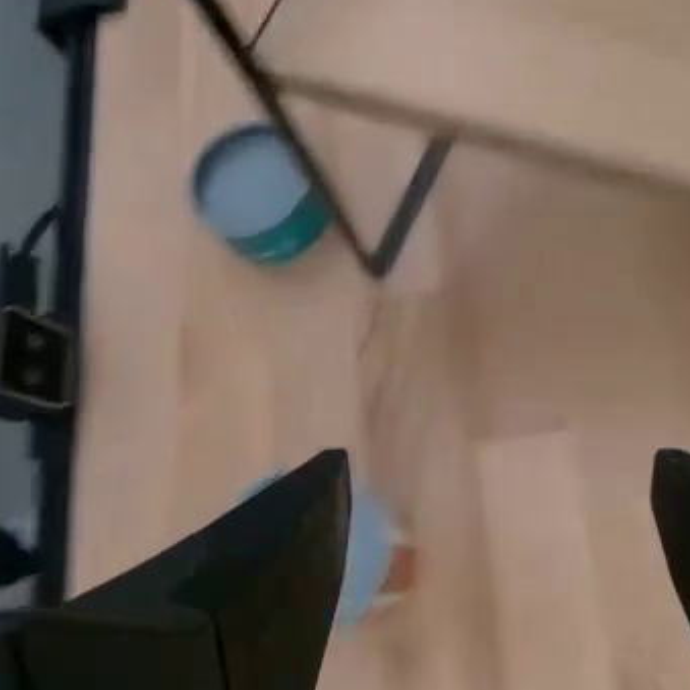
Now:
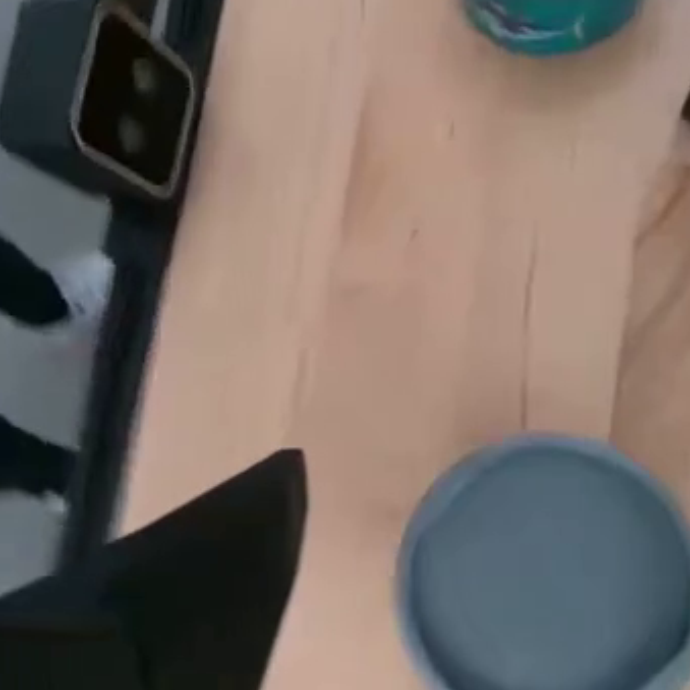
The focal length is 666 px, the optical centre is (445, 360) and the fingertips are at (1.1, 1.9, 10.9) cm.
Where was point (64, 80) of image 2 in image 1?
out of view
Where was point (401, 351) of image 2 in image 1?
[232, 451]
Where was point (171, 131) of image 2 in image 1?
[58, 368]
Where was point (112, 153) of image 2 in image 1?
[25, 389]
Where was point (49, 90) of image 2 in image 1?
out of view
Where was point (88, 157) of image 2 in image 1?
[10, 397]
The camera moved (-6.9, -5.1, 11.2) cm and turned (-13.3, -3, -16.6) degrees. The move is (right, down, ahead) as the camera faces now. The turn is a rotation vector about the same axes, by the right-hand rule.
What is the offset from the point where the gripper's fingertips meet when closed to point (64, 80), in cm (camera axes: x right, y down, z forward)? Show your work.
In image 1: out of view, so can't triangulate
Estimated depth ≈ 16.7 cm
Right of the camera ≈ -9.7 cm
Down from the camera ≈ -7.1 cm
Offset = (right, down, depth) - fingertips = (-9.7, -7.1, 16.7) - (1.1, 1.9, 10.9) = (-10.8, -9.0, 5.8) cm
Between the fingers? no
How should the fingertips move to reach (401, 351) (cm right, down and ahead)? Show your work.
In image 1: (232, 451)
Lens distortion: small
With the camera's turn undone = (232, 451) rotated by (13.3, 3, 16.6) degrees = (274, 238)
Shift in x = 274 - 401 = -127 px
Pixels from centre = 274 - 445 = -171 px
Depth = (focal length * move right - pixels from centre * move ahead) / shift = (666 * (-6.9) - (-171) * 11.2) / (-127) = (-4595.4 - (-1915.2)) / (-127) = -2680.2 / (-127) = 21.1 cm
Right of the camera = (x - centre x) * depth / focal length = (401 - 445) * 21.1 / 666 = -1.4 cm
Down from the camera = (y - centre y) * depth / focal length = (351 - 360) * 21.1 / 666 = -0.3 cm
Offset = (right, down, depth) - fingertips = (-1.4, -0.3, 21.1) - (1.1, 1.9, 10.9) = (-2.5, -2.2, 10.2) cm
Between the fingers? no
